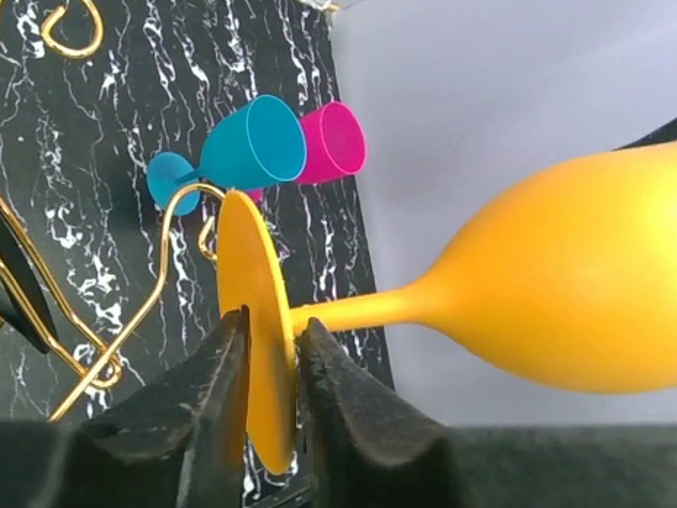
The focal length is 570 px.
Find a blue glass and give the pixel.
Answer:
(254, 142)

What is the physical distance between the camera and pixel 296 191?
2.697 ft

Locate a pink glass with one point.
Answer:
(331, 142)

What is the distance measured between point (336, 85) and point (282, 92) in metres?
0.15

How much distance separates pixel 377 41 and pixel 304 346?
952 mm

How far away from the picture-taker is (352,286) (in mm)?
889

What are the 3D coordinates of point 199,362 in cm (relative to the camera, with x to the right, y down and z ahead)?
(-2.6, 2.0, 10.5)

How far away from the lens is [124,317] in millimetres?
554

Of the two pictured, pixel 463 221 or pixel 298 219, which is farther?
pixel 463 221

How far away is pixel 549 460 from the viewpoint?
34mm

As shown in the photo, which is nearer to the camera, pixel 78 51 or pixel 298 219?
pixel 78 51

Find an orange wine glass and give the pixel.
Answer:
(612,266)

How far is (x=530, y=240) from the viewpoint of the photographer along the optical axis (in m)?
0.17

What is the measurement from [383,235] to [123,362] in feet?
1.76

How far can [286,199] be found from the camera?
80.0 centimetres

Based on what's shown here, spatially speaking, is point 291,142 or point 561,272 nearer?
point 561,272

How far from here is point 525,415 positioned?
0.85m

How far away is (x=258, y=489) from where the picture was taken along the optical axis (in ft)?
2.15

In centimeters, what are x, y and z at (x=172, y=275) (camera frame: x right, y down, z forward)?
(-18.2, 2.3, 61.3)

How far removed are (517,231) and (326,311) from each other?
0.200 ft
